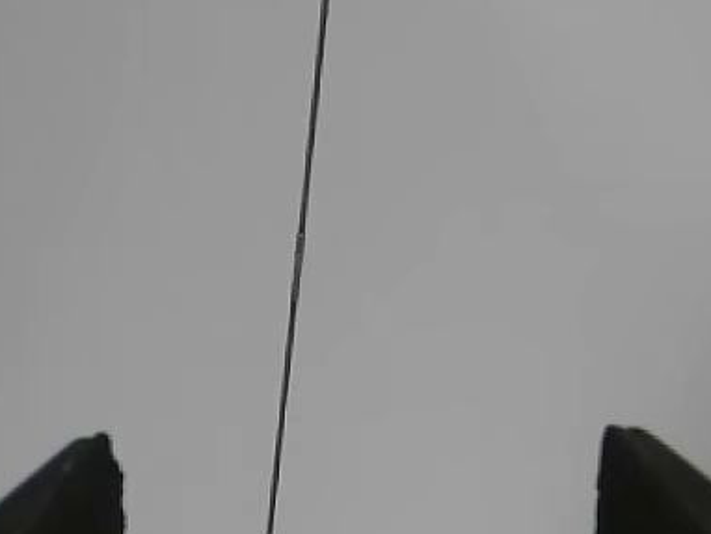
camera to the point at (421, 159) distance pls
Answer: 20.9 inches.
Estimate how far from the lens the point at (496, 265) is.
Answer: 21.5 inches.
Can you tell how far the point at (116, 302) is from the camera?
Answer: 22.4 inches.
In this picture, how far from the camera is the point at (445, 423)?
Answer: 22.7 inches.
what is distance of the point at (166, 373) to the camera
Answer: 22.8 inches.
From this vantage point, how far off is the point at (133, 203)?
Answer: 21.7 inches.
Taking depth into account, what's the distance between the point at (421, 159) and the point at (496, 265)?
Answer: 3.1 inches.
